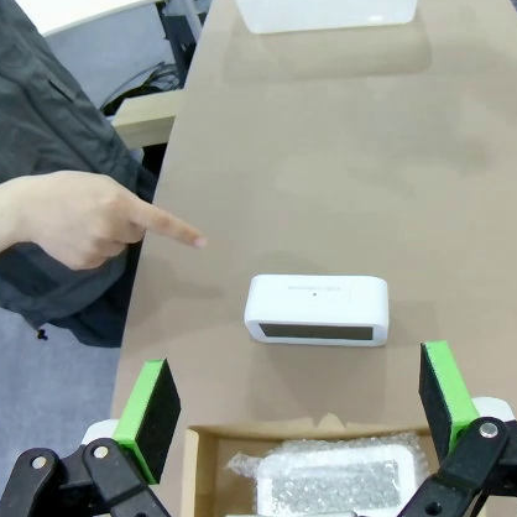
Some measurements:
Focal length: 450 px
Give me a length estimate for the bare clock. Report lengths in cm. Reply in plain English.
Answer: Maybe 13.2 centimeters.
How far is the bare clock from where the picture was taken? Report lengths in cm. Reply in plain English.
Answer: Somewhere near 40.2 centimeters.
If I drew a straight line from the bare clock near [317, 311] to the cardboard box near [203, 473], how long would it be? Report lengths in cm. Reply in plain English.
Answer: About 17.8 centimeters, straight-line.
